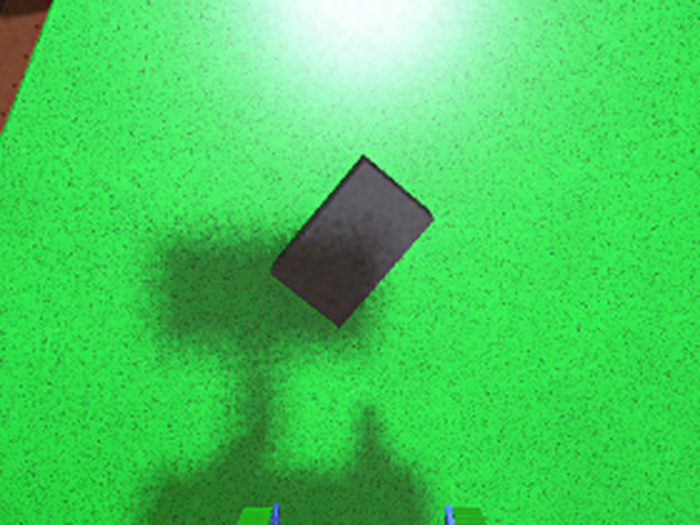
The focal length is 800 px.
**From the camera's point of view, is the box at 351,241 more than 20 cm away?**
yes

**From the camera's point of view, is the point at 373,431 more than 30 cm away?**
yes

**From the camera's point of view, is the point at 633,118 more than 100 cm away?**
no

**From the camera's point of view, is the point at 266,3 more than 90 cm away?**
no

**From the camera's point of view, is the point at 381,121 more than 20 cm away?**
yes

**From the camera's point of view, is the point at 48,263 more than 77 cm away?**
no

